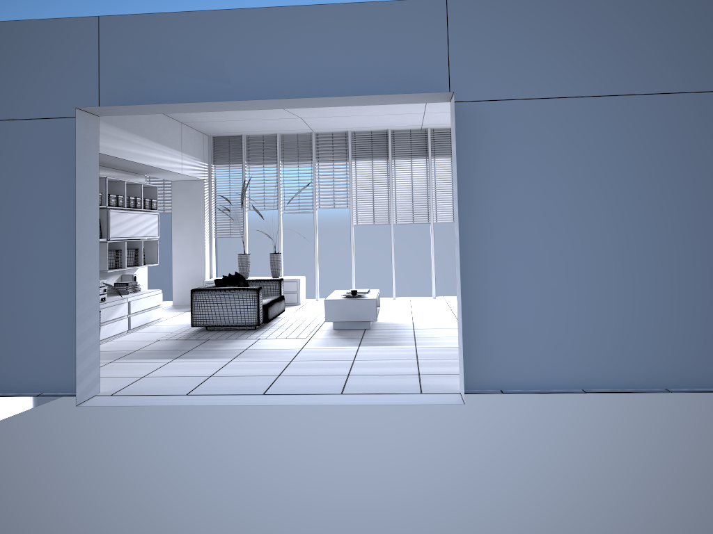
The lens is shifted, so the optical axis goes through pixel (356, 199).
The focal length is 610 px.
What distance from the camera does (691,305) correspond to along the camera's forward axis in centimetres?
458

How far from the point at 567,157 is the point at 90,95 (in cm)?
384

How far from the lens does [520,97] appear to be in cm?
475

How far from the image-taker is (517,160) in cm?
473

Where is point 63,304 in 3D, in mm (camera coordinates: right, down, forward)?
(-2361, 854, 4937)

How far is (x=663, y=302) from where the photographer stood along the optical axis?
460cm

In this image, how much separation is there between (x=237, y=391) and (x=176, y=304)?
21.4 feet

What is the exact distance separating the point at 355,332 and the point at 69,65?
171 inches

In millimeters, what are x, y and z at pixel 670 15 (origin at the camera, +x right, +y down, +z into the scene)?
(2408, -1405, 4700)

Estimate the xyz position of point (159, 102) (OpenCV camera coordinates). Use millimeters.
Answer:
(-1597, -780, 4964)

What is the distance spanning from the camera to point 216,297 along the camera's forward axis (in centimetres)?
776

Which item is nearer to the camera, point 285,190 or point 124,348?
point 124,348

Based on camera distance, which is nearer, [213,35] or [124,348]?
[213,35]

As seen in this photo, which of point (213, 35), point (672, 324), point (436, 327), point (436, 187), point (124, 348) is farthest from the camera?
point (436, 187)

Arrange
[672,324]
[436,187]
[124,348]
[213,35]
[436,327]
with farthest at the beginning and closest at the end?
[436,187]
[436,327]
[124,348]
[213,35]
[672,324]

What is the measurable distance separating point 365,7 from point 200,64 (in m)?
1.40

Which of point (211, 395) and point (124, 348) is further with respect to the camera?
point (124, 348)

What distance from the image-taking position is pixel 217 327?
7874 mm

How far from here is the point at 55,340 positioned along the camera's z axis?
493 cm

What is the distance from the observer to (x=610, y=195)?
15.3ft

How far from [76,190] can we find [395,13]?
2804mm

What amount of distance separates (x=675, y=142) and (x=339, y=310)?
173 inches

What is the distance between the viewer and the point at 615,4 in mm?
4735
